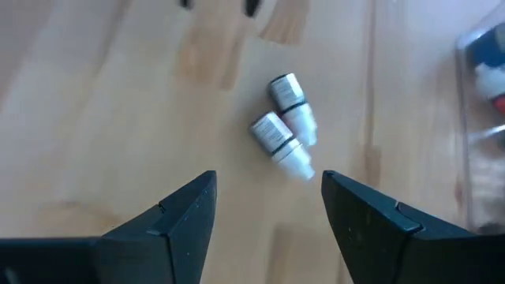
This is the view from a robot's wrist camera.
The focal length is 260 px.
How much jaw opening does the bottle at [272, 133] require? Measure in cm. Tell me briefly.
For the bottle at [272, 133], the width is 1.9 centimetres.

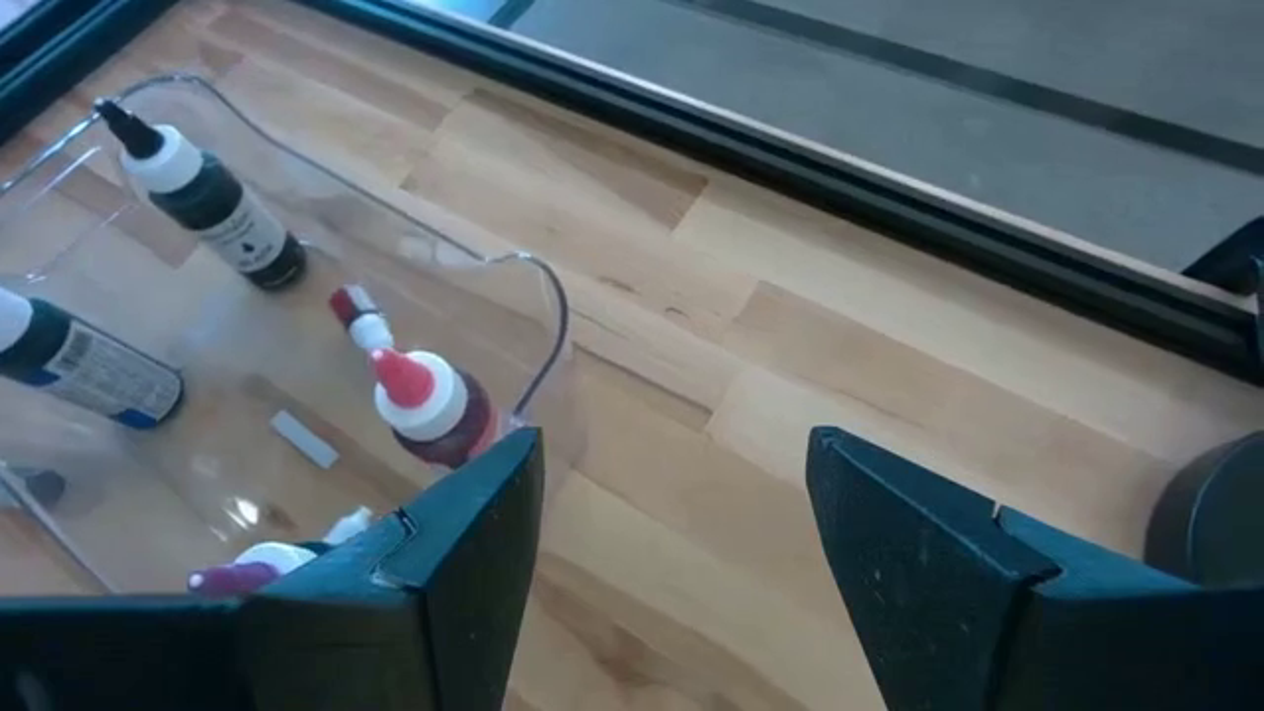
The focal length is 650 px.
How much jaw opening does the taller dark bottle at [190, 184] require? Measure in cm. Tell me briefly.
For the taller dark bottle at [190, 184], the width is 3.4 centimetres.

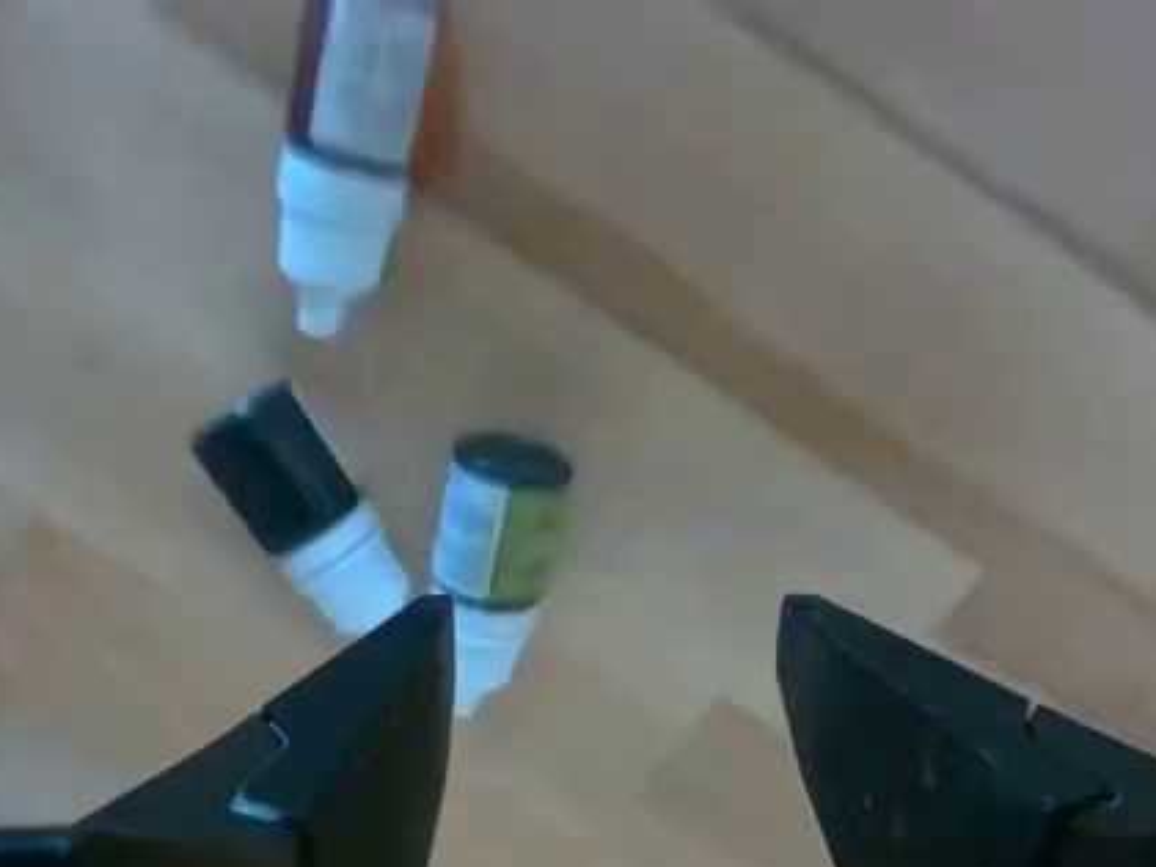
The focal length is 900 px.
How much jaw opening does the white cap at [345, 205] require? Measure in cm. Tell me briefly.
For the white cap at [345, 205], the width is 1.5 centimetres.

